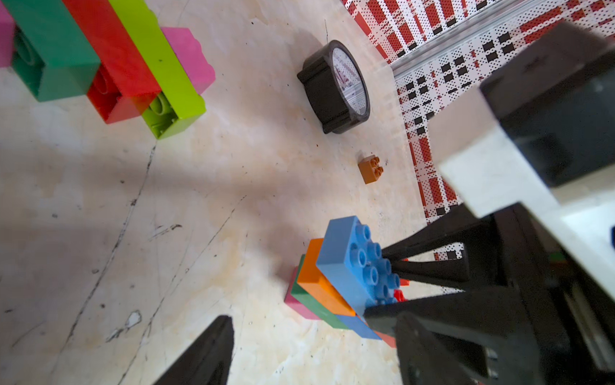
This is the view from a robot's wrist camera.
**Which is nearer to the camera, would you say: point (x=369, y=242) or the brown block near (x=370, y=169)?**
point (x=369, y=242)

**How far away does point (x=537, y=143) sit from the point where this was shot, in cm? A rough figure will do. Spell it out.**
six centimetres

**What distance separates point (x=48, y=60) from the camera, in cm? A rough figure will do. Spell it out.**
ten centimetres

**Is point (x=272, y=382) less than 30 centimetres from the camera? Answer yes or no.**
yes

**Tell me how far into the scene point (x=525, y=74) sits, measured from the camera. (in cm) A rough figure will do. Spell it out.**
seven centimetres

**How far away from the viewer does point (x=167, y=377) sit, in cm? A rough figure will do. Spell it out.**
seven centimetres

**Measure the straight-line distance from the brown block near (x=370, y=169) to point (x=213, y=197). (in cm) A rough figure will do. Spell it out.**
twenty-five centimetres

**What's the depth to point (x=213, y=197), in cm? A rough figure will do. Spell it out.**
seventeen centimetres

